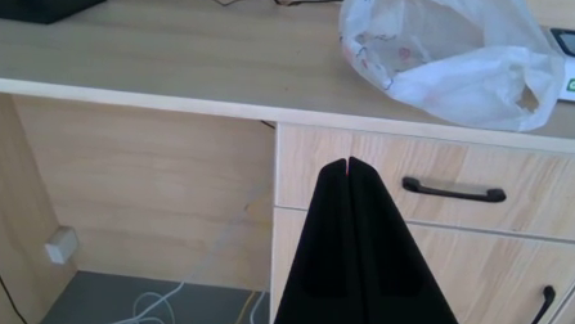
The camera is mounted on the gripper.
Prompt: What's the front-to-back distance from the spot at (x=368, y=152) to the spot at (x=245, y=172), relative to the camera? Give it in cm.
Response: 67.3

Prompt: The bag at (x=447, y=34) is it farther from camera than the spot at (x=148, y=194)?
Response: No.

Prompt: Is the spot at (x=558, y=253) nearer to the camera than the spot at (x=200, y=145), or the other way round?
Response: spot at (x=558, y=253)

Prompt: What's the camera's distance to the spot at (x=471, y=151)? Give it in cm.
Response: 51.0

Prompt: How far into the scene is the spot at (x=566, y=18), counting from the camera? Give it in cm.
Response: 84.7

